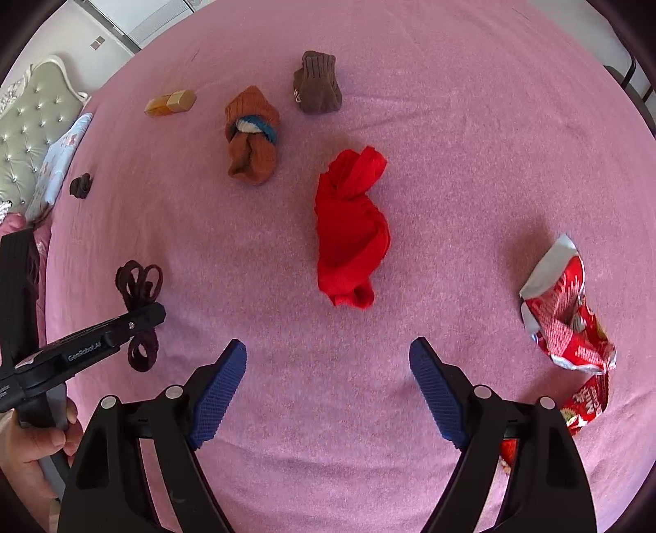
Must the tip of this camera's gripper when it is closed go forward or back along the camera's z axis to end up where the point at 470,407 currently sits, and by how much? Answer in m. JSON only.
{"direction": "back", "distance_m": 0.061}

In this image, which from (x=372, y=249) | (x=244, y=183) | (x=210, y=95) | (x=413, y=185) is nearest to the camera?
(x=372, y=249)

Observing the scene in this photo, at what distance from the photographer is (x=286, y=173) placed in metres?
0.195

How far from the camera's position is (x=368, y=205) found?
5.57 inches

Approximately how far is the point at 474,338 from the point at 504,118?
19.6 centimetres

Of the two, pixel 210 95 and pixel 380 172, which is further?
pixel 210 95

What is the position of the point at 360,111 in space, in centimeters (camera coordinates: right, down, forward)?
(3.0, -14.5, 18.8)

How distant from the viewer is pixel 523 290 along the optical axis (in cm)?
12.9

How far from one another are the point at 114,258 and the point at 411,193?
1.215 ft

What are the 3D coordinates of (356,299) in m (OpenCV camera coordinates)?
(0.019, 0.015, 0.154)

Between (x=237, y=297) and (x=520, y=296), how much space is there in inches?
8.17

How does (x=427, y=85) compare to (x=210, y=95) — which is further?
(x=210, y=95)

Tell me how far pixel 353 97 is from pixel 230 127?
11.6 centimetres

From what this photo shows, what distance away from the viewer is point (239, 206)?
0.666 ft

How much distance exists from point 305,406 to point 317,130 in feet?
0.733

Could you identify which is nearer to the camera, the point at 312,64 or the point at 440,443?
the point at 440,443

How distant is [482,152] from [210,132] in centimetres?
28.0

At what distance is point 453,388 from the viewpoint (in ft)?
0.250

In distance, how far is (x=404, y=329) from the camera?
0.502ft

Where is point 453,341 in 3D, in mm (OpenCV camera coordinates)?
(81, 43, 143)

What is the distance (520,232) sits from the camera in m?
0.139

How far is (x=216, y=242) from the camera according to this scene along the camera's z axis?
0.666 feet

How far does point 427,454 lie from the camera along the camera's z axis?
132 millimetres

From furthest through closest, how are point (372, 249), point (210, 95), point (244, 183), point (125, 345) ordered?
point (210, 95) → point (125, 345) → point (244, 183) → point (372, 249)

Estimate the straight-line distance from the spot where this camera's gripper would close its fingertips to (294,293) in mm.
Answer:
58

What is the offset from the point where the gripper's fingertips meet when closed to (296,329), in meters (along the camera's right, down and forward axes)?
(-0.022, 0.001, 0.042)

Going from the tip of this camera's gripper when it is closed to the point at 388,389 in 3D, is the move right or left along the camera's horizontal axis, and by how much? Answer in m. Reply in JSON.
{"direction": "right", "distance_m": 0.039}
